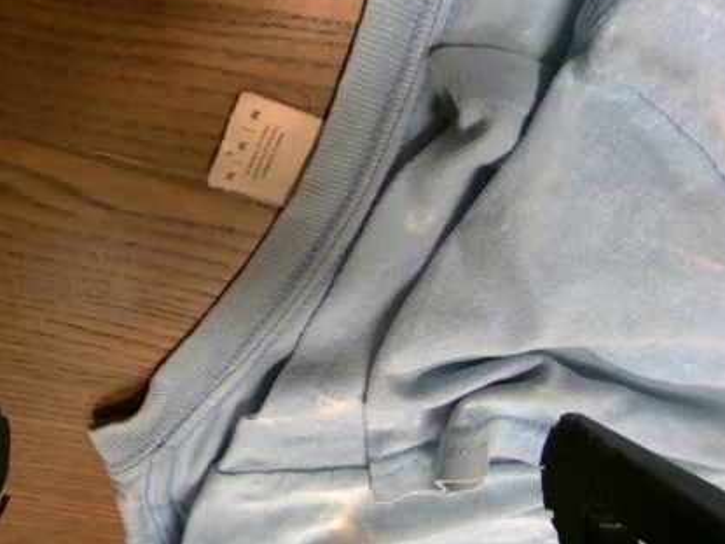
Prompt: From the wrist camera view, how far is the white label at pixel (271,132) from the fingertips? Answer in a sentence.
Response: The distance separating the white label at pixel (271,132) from the fingertips is 7.9cm.

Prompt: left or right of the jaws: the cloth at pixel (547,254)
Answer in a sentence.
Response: Aligning the TCP with the cloth at pixel (547,254) requires a shift to the right.

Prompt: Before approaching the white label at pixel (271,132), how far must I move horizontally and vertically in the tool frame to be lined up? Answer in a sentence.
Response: The alignment correction needed for the white label at pixel (271,132) in gripper coordinates is 0.1cm left and 3.1cm up.

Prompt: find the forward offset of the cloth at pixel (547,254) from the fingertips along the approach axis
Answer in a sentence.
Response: Along the tool axis, the cloth at pixel (547,254) sits beyond the tool tip by 7.5cm.

